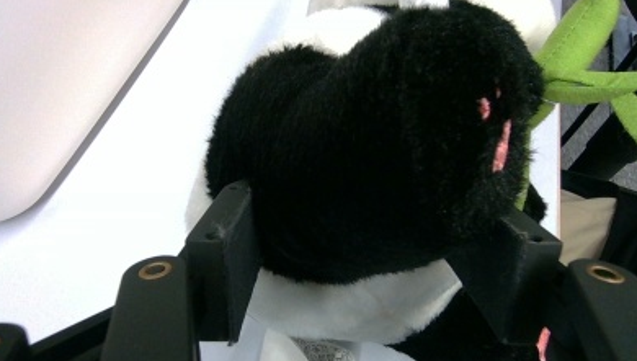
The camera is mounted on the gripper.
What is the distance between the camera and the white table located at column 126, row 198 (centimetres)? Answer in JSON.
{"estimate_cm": 22.5}
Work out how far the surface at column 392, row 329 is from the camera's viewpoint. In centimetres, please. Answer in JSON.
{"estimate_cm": 13.6}
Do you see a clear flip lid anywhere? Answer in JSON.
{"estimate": false}
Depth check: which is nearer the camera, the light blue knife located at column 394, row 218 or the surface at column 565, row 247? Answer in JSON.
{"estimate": null}
